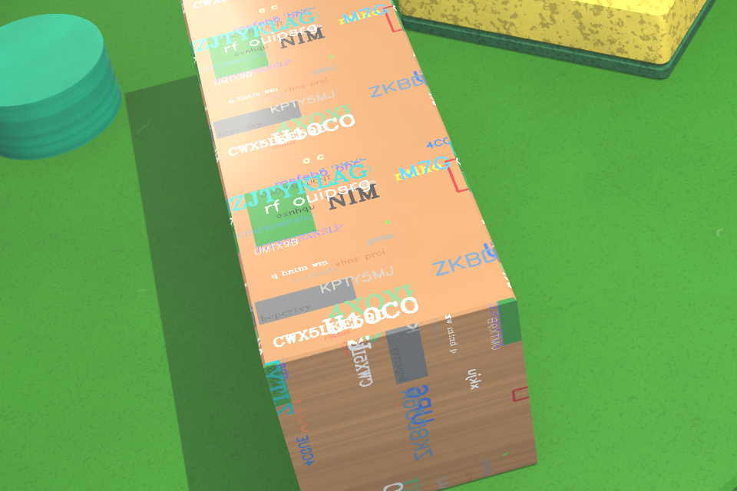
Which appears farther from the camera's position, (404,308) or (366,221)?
(366,221)

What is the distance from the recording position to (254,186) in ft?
1.494

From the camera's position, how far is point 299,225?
44.0 centimetres

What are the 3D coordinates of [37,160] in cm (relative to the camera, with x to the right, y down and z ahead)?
(-12.8, -3.3, 59.7)

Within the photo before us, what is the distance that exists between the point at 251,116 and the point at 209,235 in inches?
3.22

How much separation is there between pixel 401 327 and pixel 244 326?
120mm

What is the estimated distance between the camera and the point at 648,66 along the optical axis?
1.874 feet

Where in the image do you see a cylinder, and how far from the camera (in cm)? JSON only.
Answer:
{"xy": [54, 86], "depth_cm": 58.4}

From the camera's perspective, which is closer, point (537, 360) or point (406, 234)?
point (406, 234)

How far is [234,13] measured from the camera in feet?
1.713

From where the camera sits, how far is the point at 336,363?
0.408m

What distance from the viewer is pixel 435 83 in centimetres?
59.3

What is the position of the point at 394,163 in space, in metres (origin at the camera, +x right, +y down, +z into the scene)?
(0.008, -0.024, 0.453)

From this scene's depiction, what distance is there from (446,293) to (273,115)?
0.099 meters

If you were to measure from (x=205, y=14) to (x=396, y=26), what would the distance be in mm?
69

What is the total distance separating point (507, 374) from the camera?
42.5 cm

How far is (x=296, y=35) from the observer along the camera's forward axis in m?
0.507

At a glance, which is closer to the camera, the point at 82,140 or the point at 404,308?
the point at 404,308
